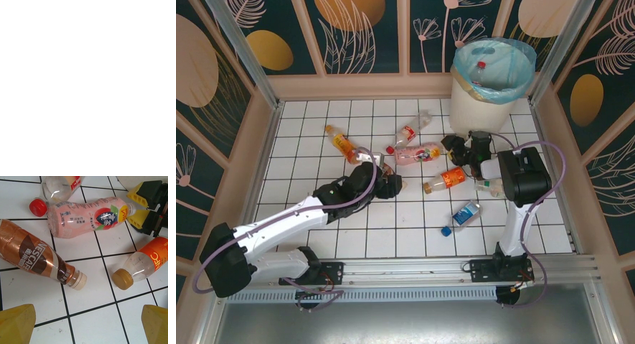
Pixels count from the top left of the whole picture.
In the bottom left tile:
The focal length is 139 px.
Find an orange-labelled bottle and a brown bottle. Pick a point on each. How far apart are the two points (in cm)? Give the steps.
Orange-labelled bottle: pixel (150, 258), depth ≈ 27.5 cm
Brown bottle: pixel (28, 254), depth ≈ 19.9 cm
Gap in the image plane ≈ 21.1 cm
Depth gap = 27.5 − 19.9 = 7.6 cm
Total distance = √(gap in the image plane² + depth gap²) = √(21.1² + 7.6²) = 22.4 cm
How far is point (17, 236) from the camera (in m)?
0.197
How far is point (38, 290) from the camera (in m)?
0.239
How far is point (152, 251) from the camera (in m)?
0.281
